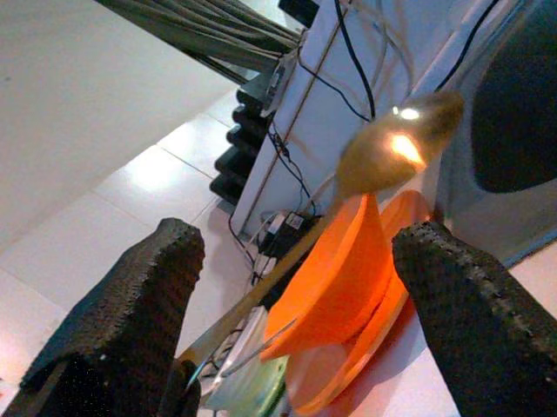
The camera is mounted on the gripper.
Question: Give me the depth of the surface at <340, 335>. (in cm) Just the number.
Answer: 26.3

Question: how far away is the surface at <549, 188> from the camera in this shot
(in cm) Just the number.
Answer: 17.1

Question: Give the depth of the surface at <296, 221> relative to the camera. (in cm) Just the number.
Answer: 77.1

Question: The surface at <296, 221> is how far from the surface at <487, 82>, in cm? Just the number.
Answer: 45.7

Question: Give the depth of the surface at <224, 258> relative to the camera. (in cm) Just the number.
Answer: 90.4

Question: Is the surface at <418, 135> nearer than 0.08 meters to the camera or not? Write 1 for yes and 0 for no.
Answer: 0

